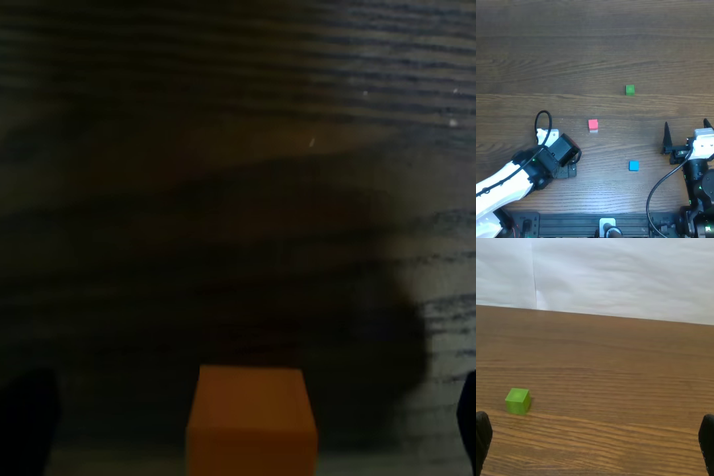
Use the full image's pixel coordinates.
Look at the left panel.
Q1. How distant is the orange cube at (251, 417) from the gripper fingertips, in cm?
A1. 1.0

